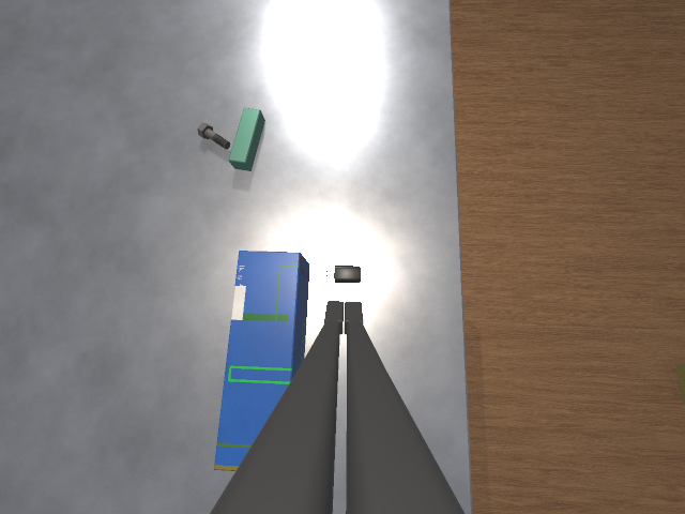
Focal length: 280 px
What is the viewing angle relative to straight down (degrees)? 12 degrees
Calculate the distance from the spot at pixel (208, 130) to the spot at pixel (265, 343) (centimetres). 21.0 cm
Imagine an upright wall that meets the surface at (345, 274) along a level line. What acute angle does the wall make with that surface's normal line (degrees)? 2 degrees
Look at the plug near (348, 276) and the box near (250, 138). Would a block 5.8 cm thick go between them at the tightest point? Yes
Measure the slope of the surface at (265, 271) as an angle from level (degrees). 0 degrees
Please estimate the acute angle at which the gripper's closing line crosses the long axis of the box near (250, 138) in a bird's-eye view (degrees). 81 degrees
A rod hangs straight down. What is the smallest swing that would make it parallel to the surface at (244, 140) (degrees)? 89 degrees
